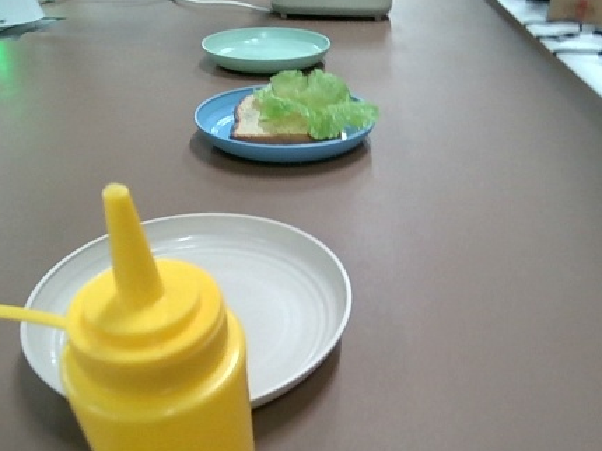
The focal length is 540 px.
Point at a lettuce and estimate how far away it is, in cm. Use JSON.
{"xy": [314, 101], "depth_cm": 57.9}
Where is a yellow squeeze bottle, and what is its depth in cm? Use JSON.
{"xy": [154, 353], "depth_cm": 12.1}
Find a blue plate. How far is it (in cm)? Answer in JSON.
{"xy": [214, 118], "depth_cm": 59.5}
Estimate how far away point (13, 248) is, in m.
0.42
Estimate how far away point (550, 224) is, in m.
0.46
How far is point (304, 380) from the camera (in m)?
0.32
